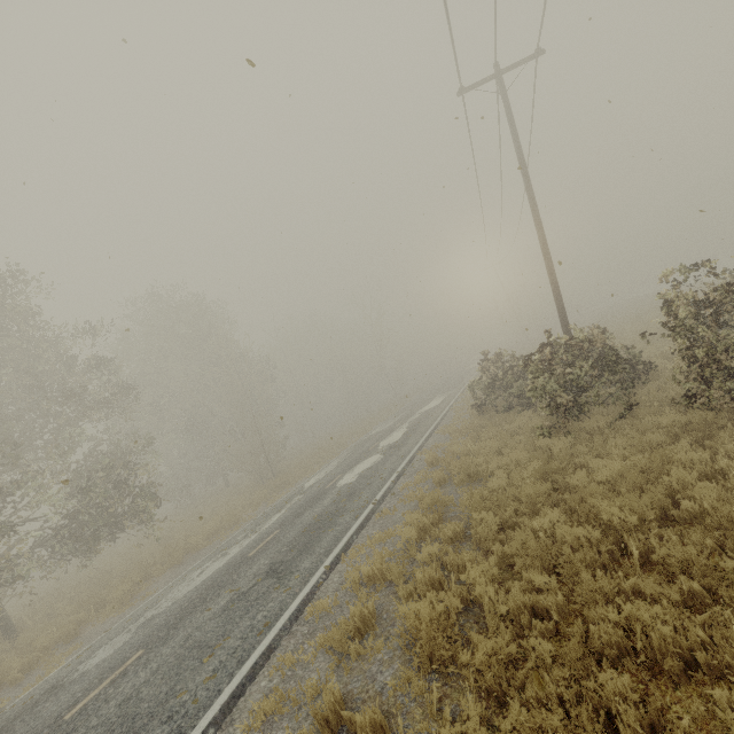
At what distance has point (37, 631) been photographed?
44.0 ft

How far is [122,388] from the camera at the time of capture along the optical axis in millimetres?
18766

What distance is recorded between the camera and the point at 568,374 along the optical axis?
1048cm

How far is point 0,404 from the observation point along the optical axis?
52.0 ft

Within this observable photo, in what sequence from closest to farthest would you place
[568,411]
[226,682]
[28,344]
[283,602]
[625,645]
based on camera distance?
[625,645]
[226,682]
[283,602]
[568,411]
[28,344]

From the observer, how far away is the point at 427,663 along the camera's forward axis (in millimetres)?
4559

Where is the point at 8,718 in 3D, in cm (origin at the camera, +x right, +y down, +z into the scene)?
(-750, 736, 768)

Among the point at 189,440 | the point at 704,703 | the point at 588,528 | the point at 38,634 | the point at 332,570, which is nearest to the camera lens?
the point at 704,703

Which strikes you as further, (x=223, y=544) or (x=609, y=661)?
(x=223, y=544)

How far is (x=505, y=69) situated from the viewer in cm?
1276

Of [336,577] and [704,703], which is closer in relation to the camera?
[704,703]

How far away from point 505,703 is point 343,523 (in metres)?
7.11

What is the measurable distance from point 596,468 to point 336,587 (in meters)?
5.89

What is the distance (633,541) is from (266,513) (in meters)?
14.3

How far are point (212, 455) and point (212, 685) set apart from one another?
2900 cm

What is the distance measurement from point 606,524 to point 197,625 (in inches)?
330

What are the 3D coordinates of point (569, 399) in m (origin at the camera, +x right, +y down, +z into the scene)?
(5.21, 0.84, 9.45)

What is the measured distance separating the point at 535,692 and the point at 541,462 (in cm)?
590

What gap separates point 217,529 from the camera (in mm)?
17734

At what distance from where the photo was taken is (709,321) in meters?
7.39

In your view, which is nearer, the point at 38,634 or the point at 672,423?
the point at 672,423

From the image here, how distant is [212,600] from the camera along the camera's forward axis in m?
9.00
